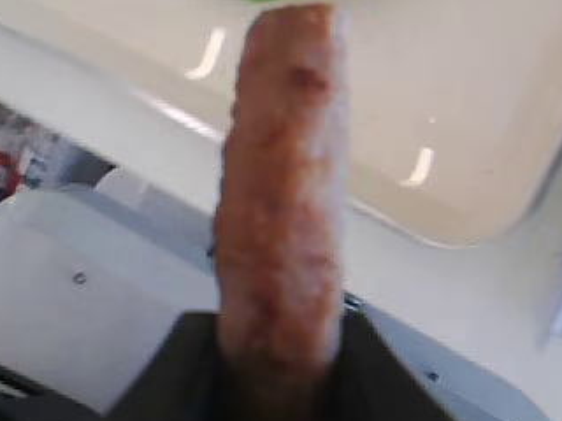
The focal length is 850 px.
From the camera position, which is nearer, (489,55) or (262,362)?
(262,362)

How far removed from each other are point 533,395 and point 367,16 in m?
0.148

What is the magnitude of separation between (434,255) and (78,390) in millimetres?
410

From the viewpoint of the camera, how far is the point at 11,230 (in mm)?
639

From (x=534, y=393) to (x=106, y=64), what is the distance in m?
0.198

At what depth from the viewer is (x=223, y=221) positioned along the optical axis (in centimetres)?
10.4

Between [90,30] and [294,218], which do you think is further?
[90,30]

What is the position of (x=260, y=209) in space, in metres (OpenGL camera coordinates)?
(-0.002, 0.000, -0.101)

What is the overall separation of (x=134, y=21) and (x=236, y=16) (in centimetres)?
4.3

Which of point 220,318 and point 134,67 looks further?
point 134,67

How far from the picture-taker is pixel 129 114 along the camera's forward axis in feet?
1.114

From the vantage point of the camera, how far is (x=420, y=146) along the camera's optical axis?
30.5 centimetres

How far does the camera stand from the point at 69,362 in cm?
64.3

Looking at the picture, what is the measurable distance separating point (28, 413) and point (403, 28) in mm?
350

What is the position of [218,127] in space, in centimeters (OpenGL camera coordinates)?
(-2.3, 3.0, -30.9)

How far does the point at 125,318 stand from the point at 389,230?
1.153 feet

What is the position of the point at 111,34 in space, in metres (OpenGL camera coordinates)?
(-0.067, 0.070, -0.337)

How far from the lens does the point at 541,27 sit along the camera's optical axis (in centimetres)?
28.6

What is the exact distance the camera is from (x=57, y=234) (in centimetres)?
63.5

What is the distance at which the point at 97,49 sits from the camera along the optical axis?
0.329 metres

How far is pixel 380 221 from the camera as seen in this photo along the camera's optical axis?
0.295 metres

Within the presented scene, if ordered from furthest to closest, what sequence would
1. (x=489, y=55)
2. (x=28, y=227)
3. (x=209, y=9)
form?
(x=28, y=227), (x=209, y=9), (x=489, y=55)

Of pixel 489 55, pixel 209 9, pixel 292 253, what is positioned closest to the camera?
pixel 292 253
